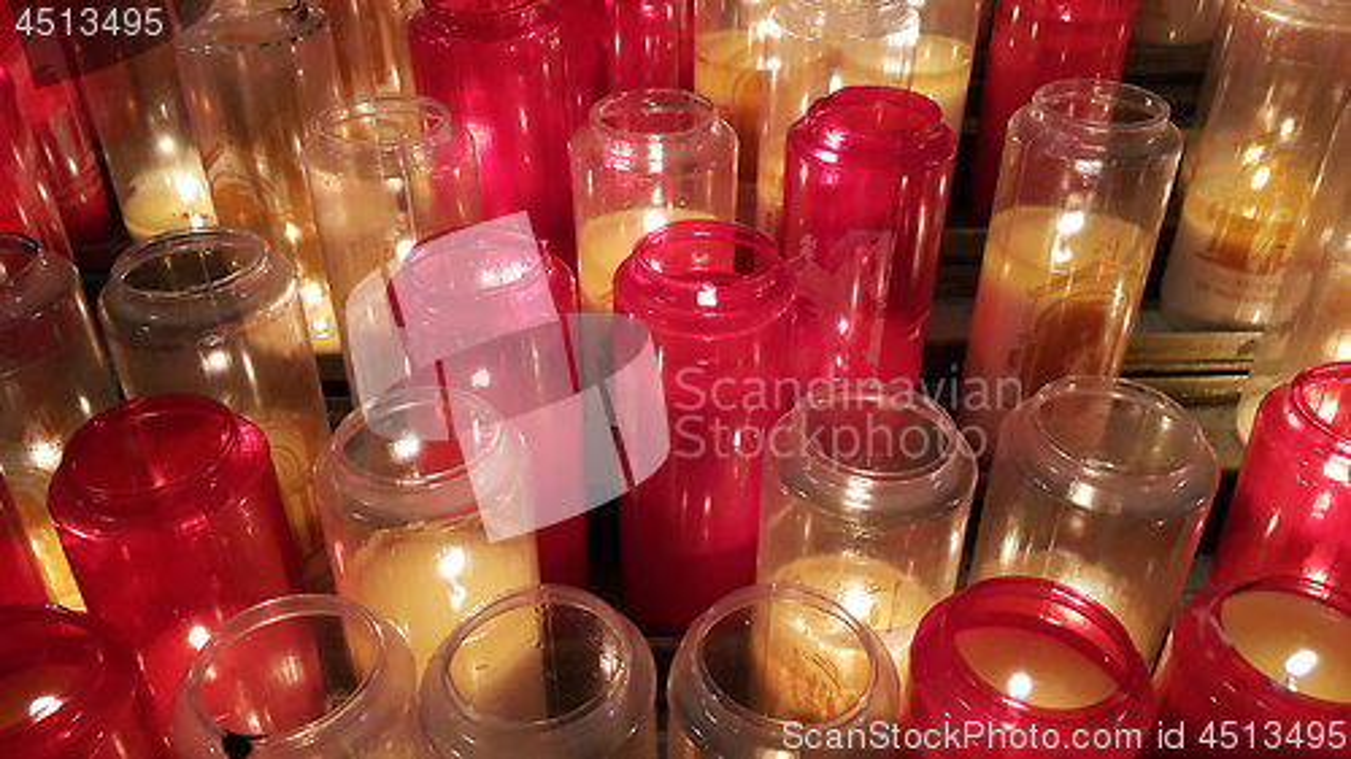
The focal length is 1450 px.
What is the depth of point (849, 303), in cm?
56.2
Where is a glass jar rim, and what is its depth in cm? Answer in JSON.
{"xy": [279, 617], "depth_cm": 42.4}
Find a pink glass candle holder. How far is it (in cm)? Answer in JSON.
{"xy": [706, 411], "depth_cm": 50.2}
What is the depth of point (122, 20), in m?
0.645
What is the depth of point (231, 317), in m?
0.520
